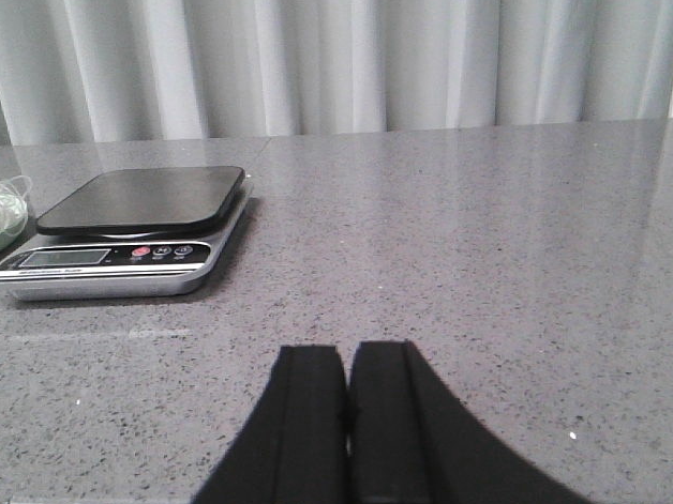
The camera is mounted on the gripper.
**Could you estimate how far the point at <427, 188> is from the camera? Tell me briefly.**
The point at <427, 188> sits about 52.8 cm away.

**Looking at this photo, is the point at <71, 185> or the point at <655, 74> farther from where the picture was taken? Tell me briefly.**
The point at <655, 74>, by depth.

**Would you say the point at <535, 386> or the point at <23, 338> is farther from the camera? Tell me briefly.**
The point at <23, 338> is the farther one.

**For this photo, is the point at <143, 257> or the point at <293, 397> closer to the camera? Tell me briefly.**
The point at <293, 397> is in front.

